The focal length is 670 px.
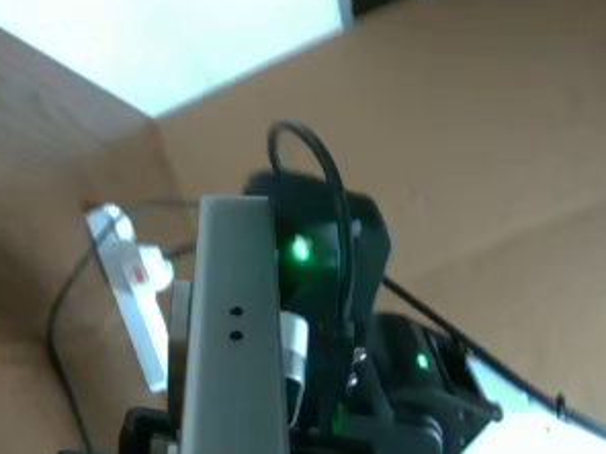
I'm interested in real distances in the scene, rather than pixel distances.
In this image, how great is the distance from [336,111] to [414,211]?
20.1 centimetres

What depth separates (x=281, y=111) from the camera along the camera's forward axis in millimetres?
1099

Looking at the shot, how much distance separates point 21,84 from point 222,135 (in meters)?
0.460

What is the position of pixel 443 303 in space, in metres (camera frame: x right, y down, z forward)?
(0.213, 0.119, 1.047)

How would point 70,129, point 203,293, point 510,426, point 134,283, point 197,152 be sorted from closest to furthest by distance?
point 203,293 < point 510,426 < point 134,283 < point 70,129 < point 197,152

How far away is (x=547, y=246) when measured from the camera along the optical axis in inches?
40.35

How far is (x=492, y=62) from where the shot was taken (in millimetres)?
1039

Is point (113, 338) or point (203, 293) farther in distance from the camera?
point (113, 338)

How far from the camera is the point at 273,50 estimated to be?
1.065 m

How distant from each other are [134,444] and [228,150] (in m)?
0.891

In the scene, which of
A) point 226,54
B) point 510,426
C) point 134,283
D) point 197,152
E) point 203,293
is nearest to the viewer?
point 203,293

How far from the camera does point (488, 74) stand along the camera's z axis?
40.93 inches

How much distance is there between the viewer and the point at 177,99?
1112 millimetres

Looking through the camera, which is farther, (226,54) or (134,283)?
(226,54)

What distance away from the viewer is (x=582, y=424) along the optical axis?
0.380 m

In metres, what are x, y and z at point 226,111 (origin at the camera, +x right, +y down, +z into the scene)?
(-0.131, -0.193, 1.118)

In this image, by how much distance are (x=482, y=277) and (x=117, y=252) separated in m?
0.579

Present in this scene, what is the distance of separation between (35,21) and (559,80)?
2.406 feet

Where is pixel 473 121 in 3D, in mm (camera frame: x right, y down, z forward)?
(255, -158, 1043)

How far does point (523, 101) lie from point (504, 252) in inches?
8.92

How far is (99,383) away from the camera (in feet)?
1.948

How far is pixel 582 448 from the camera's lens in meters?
0.359

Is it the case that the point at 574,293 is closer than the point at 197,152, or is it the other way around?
the point at 574,293
